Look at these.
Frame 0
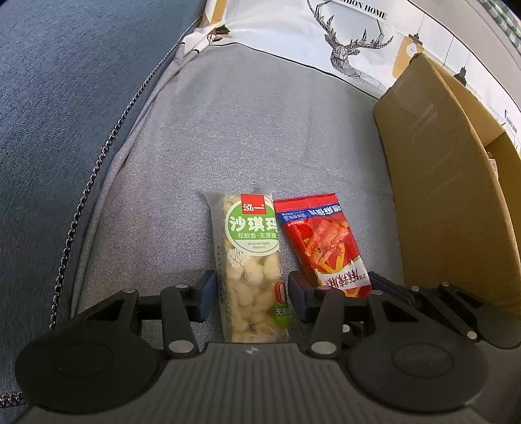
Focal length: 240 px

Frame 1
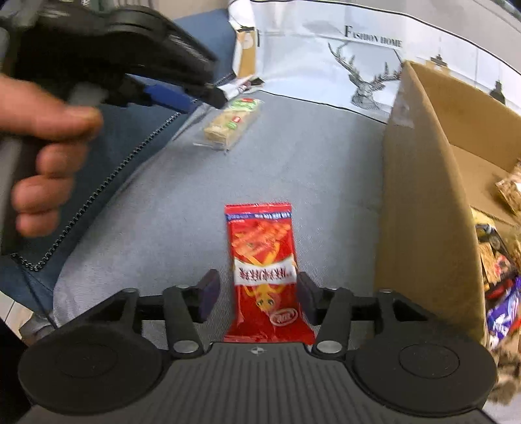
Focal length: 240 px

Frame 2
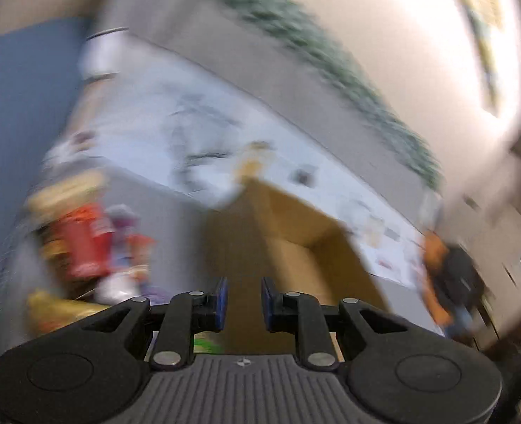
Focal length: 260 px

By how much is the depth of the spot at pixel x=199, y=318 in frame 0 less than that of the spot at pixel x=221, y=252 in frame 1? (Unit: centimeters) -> 9.5 cm
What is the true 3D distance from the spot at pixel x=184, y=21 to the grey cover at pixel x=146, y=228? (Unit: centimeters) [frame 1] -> 33.1 cm
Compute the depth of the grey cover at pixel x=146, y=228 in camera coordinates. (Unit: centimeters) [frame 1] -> 20.5 cm
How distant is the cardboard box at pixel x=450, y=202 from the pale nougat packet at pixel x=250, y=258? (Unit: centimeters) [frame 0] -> 18.2 cm
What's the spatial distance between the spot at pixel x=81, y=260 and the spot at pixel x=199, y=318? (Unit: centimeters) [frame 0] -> 11.8 cm
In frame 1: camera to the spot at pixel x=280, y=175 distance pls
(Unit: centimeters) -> 25.2 cm
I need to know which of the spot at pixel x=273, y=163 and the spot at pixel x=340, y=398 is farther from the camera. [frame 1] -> The spot at pixel x=273, y=163
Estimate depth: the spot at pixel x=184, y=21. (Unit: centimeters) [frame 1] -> 27.5 cm
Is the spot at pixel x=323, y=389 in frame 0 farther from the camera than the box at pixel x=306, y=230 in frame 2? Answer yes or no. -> No
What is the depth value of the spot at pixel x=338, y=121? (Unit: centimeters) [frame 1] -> 33.6 cm
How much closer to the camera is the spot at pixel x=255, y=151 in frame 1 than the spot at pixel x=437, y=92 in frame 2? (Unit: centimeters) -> 66.7 cm
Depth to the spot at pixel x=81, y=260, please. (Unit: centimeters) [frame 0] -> 14.7 cm
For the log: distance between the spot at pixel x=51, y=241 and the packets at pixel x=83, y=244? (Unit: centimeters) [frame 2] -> 4.1 cm
